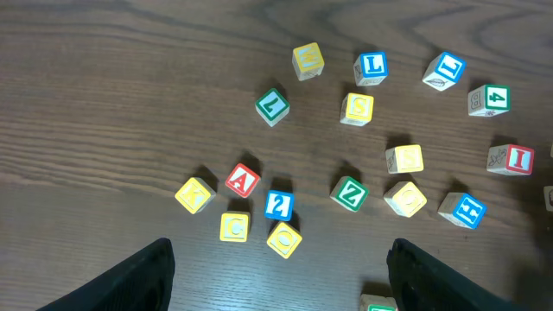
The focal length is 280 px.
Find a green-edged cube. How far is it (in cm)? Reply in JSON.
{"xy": [271, 104], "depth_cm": 32.5}
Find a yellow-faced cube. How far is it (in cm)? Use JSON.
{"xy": [285, 238], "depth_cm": 30.9}
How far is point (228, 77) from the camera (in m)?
0.359
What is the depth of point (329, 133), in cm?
35.2
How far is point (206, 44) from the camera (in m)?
0.364
